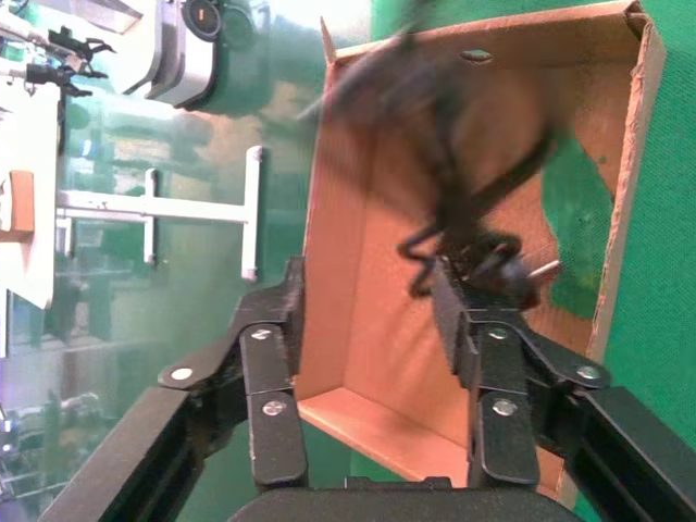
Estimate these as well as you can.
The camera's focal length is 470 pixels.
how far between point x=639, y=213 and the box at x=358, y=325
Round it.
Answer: 19 centimetres.
